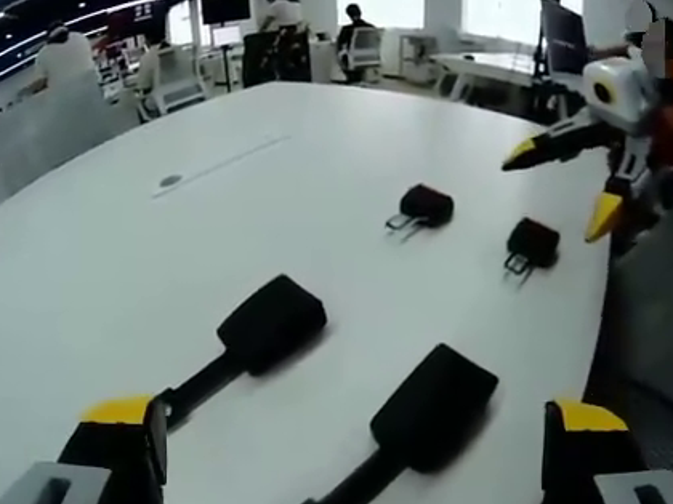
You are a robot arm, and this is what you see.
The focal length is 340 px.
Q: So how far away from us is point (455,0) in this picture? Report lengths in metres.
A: Point (455,0) sits about 3.474 m away.
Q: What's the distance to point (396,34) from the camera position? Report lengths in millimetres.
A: Around 4117 mm.
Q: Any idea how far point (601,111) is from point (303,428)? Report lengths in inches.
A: Straight line: 15.1 in.
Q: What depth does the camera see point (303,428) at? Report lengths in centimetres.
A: Point (303,428) sits about 20.0 cm away.
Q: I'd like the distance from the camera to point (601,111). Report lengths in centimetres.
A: The depth is 24.0 cm.
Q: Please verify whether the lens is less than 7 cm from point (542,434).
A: No.
